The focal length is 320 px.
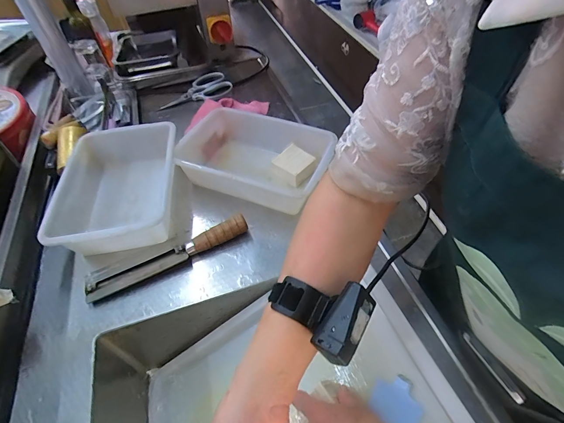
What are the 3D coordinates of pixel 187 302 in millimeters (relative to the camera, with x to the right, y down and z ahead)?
(-142, 137, 480)

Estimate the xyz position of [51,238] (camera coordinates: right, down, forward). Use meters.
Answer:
(-0.344, 0.041, 0.477)

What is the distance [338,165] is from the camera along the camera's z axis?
329mm

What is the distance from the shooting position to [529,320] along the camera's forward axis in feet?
0.665

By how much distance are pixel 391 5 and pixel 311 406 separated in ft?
7.548

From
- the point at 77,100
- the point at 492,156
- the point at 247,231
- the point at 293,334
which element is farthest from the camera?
the point at 77,100

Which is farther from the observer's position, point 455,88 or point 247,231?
point 247,231

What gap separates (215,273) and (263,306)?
9.5cm

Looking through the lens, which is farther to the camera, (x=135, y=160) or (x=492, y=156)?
(x=135, y=160)

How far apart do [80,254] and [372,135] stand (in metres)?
0.507

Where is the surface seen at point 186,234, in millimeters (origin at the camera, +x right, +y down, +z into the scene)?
(-172, 40, 574)

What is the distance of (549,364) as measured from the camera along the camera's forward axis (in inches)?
8.18

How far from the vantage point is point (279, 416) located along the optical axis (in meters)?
0.279

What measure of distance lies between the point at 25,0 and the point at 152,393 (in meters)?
0.898

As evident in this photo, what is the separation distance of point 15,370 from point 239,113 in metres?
0.562

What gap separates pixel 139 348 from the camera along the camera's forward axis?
1.698 feet

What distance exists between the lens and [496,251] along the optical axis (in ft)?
0.680

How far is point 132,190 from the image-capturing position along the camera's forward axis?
644 millimetres

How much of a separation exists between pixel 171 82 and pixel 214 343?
71.8cm

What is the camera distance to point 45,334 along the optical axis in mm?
457

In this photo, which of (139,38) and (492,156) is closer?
(492,156)

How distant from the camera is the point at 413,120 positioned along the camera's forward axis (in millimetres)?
248

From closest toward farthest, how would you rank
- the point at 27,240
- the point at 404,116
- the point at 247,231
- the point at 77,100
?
the point at 404,116, the point at 247,231, the point at 27,240, the point at 77,100
